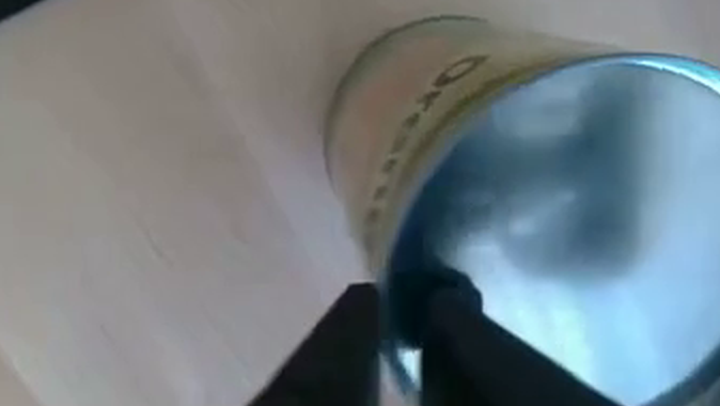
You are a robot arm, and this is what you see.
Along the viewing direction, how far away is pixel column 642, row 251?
roughly 11.2 centimeters
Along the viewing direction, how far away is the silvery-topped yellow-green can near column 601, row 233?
roughly 11.0 centimeters
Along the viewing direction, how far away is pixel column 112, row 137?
roughly 18.1 centimeters
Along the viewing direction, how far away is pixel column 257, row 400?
roughly 6.9 centimeters
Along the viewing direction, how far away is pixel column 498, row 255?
roughly 10.8 centimeters
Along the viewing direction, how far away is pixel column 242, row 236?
roughly 19.5 centimeters
